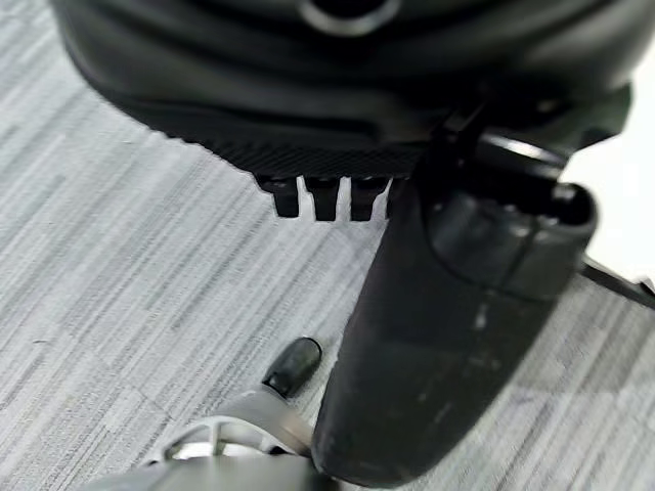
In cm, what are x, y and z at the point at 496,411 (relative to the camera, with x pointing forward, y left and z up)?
(60.5, -29.7, -29.7)

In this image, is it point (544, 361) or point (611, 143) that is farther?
point (544, 361)

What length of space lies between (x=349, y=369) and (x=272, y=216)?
0.615 meters

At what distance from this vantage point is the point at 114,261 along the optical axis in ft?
2.137

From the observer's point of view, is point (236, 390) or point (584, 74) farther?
point (236, 390)

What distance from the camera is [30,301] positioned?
2.106 ft

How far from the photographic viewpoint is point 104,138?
713 mm

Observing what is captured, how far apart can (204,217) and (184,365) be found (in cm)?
30.3

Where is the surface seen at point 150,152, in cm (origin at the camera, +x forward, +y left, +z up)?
(70.0, 43.3, 23.7)

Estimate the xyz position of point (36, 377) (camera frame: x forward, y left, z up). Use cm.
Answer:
(61.4, 61.3, -23.9)

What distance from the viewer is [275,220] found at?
2.161 feet

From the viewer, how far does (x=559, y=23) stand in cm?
3.9

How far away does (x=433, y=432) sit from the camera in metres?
0.073

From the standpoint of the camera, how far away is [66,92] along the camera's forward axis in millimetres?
749

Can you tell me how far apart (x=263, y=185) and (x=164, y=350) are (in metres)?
0.616

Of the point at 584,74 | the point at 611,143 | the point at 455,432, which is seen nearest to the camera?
the point at 584,74

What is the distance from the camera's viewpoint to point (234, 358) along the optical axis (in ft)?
1.995

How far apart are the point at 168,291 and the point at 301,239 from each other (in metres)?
0.290

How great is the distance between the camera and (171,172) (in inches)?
27.10

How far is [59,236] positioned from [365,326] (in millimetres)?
858

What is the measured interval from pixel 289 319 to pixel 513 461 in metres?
0.501

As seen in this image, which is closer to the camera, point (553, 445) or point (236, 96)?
point (236, 96)

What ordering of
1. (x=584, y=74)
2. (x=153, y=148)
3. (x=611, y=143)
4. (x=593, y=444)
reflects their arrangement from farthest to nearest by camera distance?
(x=153, y=148) > (x=593, y=444) > (x=611, y=143) > (x=584, y=74)
